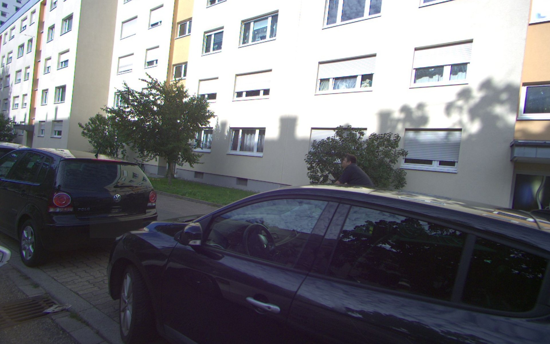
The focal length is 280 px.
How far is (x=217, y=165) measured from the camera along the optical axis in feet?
51.2

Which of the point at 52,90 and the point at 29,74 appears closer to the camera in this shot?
the point at 52,90

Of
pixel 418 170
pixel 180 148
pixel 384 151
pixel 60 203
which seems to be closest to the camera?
pixel 60 203

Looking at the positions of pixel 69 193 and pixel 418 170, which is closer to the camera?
pixel 69 193

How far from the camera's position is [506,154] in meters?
8.37

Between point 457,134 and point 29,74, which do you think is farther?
point 29,74

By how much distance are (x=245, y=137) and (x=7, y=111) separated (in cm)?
3535

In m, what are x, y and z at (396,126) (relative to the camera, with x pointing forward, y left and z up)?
(10.21, -4.33, 1.85)

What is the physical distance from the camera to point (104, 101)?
77.3 feet

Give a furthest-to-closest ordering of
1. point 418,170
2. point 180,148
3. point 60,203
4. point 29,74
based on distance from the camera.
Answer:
point 29,74 → point 180,148 → point 418,170 → point 60,203

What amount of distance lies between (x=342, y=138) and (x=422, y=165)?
3.03 metres

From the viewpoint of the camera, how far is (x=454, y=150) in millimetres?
9249

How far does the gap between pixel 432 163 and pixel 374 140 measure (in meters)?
2.48

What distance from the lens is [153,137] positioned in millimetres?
12145

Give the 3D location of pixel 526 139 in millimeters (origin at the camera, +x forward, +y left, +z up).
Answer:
(8380, -7418, 1145)

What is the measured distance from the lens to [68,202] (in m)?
3.52

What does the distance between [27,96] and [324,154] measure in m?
33.8

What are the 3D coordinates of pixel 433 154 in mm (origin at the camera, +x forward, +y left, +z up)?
(9593, -5333, 815)

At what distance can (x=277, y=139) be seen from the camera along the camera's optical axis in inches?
523

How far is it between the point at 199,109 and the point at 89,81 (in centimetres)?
1617

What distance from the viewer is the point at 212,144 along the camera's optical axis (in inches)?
626

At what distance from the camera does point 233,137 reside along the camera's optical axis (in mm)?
15397

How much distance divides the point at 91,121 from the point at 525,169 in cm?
2290
